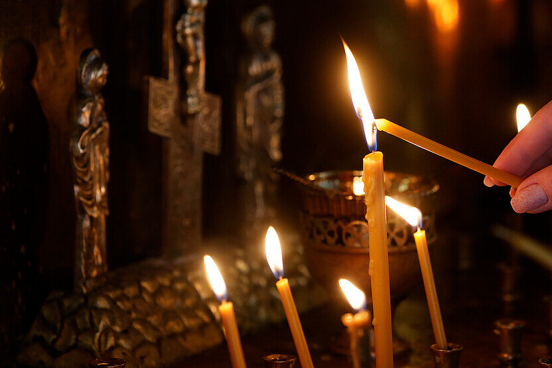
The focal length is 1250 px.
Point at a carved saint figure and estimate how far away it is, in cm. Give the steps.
Position in the image: (90, 170)
Opposite edges: (88, 290), (90, 49)
Span in pixels = √((90 − 88)² + (290 − 49)²) = 241 px
Actual span ≈ 16.3 cm
Depth = focal length × actual span ÷ span in pixels = 1250 × 16.3 ÷ 241 = 84.5 cm
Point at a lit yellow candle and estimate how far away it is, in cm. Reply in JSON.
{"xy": [509, 178], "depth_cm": 72.3}
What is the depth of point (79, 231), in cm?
85.1
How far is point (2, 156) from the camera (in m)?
0.813
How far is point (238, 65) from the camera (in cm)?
101.0
